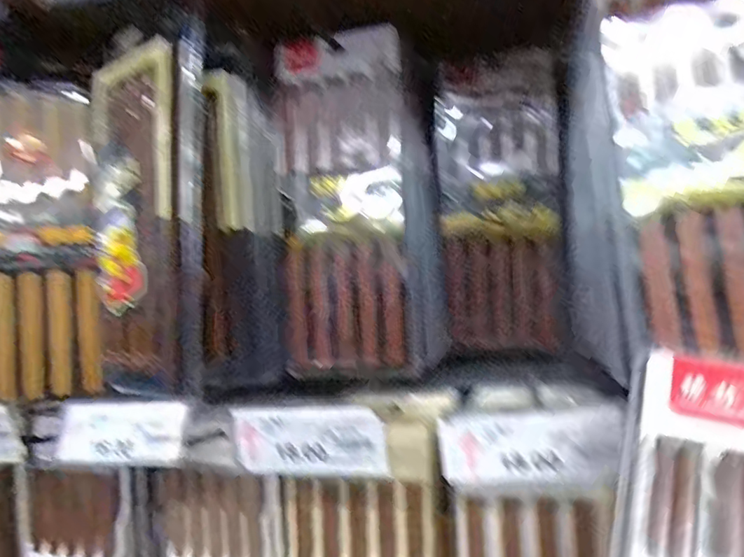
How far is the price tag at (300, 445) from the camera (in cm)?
33.8
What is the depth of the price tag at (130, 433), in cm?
36.6
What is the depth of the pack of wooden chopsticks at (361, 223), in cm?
47.9
